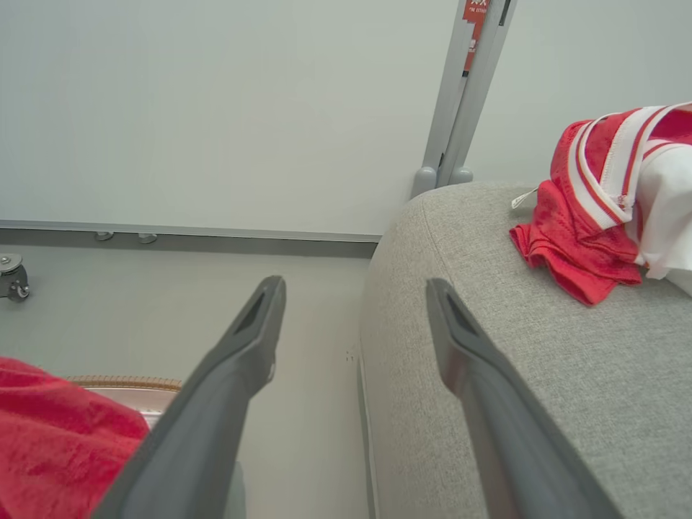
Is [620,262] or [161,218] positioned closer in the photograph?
[620,262]

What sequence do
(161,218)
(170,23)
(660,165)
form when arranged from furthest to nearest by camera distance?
1. (161,218)
2. (170,23)
3. (660,165)

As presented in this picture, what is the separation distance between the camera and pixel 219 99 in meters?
0.558

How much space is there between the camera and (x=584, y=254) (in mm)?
246

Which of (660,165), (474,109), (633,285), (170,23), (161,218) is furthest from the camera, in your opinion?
(161,218)

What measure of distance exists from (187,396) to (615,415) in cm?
21.2

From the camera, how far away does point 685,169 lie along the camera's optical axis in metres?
0.201

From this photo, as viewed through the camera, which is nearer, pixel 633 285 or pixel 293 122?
pixel 633 285

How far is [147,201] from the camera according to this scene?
26.25 inches

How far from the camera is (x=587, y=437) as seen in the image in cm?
17.7

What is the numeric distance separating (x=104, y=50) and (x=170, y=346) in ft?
1.530

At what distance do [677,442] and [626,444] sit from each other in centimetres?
2.4

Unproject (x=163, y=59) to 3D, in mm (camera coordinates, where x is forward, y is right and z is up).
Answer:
(517, -273, 300)

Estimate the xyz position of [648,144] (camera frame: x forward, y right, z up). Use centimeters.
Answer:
(22.4, 19.6, 7.4)

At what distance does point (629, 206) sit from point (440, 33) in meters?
0.418

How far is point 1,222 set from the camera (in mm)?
676

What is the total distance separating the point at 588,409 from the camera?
18.6cm

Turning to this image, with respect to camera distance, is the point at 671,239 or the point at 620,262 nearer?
the point at 671,239

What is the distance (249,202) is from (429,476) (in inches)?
22.52

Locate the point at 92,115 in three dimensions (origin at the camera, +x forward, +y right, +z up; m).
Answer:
(0.561, -0.415, 0.235)

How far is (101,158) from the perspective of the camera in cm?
60.7

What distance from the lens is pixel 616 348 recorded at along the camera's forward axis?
0.209m

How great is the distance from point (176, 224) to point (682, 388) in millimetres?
747
